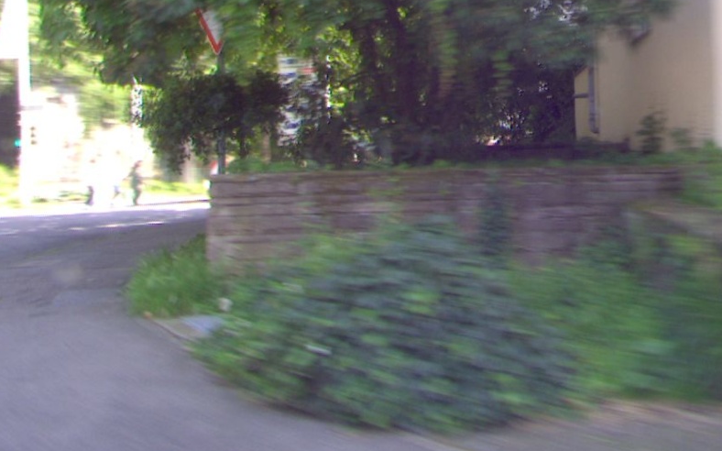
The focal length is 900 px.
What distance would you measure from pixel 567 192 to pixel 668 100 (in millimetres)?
2682

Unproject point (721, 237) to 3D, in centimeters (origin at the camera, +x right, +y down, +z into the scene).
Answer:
(211, 8, 505)

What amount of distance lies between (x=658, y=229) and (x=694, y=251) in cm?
92

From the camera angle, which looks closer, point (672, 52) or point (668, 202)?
point (668, 202)

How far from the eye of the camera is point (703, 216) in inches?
239

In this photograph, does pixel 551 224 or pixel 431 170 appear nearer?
pixel 551 224

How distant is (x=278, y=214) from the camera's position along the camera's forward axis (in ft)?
26.1

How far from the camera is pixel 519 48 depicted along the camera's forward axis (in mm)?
7114

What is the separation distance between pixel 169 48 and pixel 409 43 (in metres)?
2.50

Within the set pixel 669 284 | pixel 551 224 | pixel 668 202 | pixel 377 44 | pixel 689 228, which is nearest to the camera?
pixel 689 228

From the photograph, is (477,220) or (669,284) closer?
(669,284)

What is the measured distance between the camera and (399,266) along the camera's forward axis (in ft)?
15.7

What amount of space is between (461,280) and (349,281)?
1.98 ft

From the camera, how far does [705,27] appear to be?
26.3 feet

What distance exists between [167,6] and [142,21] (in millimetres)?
276

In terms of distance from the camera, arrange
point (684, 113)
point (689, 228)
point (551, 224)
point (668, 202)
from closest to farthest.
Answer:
point (689, 228) → point (668, 202) → point (551, 224) → point (684, 113)

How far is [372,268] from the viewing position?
4907 mm

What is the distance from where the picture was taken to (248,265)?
26.1 ft

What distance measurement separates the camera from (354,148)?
9973mm

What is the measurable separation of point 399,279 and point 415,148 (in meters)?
4.92

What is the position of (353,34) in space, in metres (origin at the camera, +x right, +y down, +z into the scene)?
(-0.07, -1.94, 9.54)

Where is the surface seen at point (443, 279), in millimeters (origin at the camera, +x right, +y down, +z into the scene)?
(440, 267, 4691)

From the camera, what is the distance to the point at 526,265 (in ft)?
24.6
